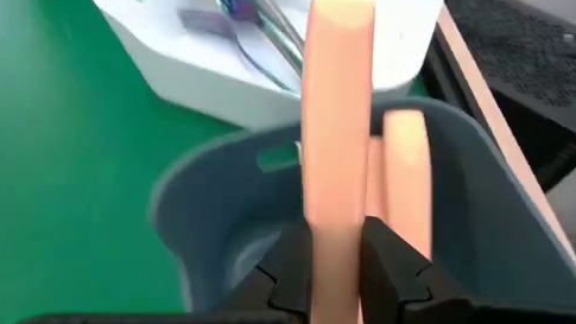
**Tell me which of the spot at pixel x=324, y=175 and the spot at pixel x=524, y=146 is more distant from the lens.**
spot at pixel x=524, y=146

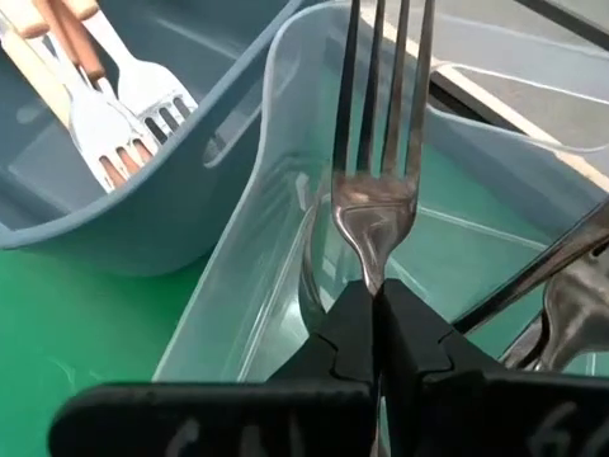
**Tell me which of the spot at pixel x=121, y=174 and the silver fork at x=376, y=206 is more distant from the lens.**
spot at pixel x=121, y=174

